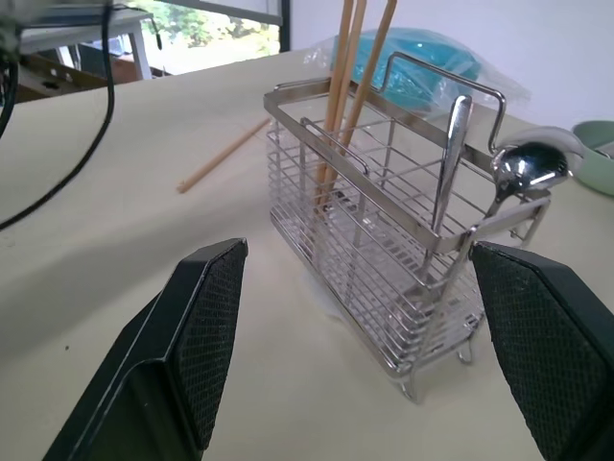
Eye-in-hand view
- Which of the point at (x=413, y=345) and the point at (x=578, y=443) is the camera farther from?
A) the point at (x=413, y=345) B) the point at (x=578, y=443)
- A)
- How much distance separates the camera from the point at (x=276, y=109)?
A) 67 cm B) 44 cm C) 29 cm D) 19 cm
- C)
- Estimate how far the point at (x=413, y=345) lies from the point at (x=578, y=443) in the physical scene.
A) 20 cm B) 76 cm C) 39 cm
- A)
